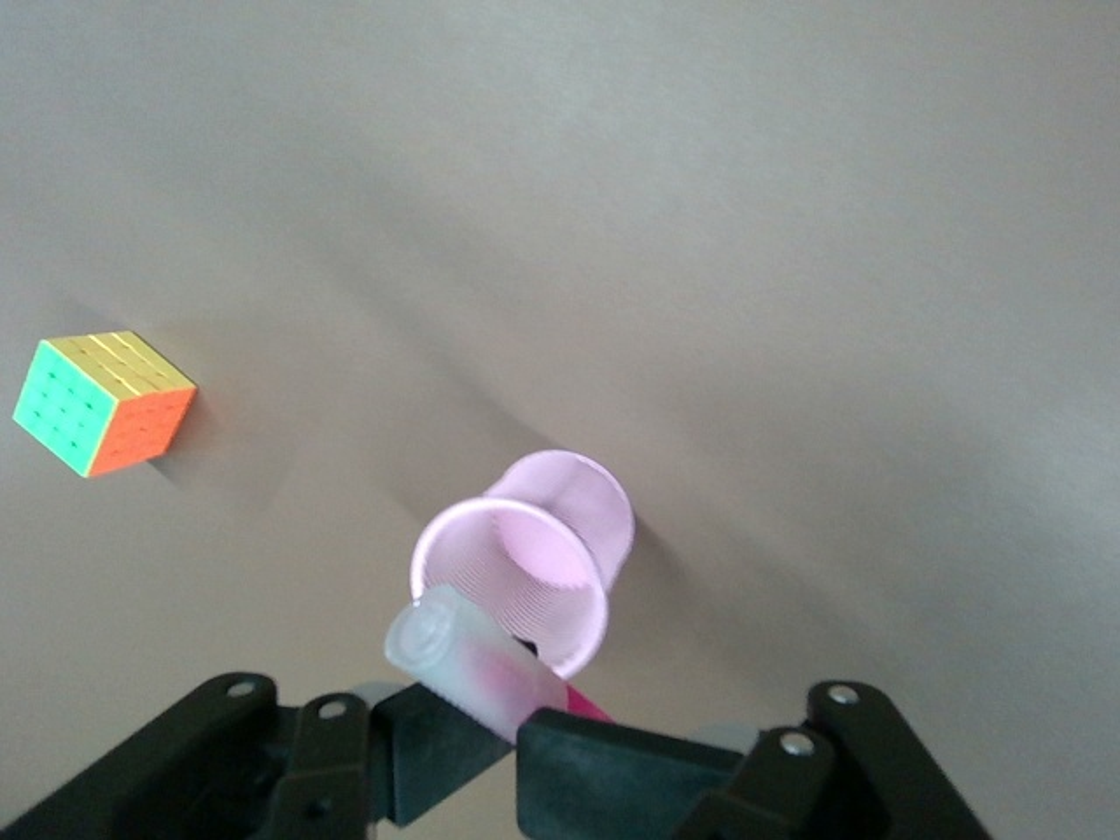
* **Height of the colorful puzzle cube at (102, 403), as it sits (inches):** 2
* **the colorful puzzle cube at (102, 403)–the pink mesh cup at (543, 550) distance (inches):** 10
